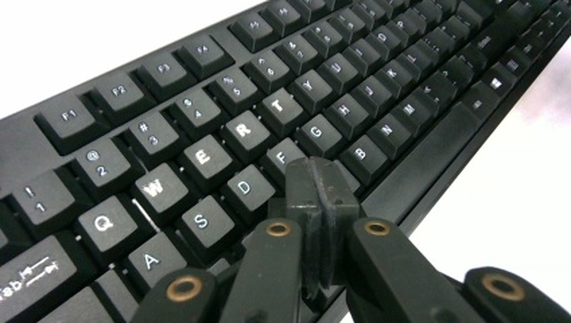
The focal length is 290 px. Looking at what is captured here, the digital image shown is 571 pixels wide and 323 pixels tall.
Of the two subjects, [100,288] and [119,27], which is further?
[119,27]

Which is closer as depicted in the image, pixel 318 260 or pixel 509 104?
pixel 318 260

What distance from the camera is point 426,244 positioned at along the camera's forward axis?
0.436 ft

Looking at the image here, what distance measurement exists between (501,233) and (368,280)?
12.2cm

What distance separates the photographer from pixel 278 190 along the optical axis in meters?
0.11

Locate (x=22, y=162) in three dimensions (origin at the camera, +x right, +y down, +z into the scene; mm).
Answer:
(-87, 0, 95)

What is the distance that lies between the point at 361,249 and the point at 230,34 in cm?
11.5

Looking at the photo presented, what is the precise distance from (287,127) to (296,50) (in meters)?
0.04

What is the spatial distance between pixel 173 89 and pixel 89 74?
0.05 m

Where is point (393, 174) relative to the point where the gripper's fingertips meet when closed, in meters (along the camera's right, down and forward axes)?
(0.036, -0.002, 0.010)

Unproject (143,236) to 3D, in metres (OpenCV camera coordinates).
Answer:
(-0.046, 0.024, 0.094)

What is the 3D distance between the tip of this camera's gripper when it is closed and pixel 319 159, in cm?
2.0

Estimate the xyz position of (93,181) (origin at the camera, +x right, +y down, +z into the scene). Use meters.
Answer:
(-0.063, 0.006, 0.095)

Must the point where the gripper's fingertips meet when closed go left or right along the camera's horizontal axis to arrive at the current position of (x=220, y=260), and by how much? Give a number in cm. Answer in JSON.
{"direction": "left", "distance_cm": 3.1}

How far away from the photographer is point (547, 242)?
146 millimetres

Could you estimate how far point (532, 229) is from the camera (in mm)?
148

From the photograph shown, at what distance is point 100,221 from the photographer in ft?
0.30

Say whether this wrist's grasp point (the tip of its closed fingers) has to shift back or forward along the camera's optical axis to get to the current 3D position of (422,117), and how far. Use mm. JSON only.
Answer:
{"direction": "forward", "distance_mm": 24}

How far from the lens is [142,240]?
0.309 feet

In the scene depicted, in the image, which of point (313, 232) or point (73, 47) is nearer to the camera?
point (313, 232)

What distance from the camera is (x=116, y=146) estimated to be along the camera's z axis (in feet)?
0.33

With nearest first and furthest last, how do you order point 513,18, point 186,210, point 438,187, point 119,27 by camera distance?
point 186,210
point 438,187
point 119,27
point 513,18

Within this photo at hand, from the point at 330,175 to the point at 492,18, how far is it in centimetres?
18.8

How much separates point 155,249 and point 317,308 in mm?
52

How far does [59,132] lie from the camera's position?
9.8cm

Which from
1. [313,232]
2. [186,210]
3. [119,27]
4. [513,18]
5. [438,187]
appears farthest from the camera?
[513,18]

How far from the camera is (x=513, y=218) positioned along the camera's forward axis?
0.15m
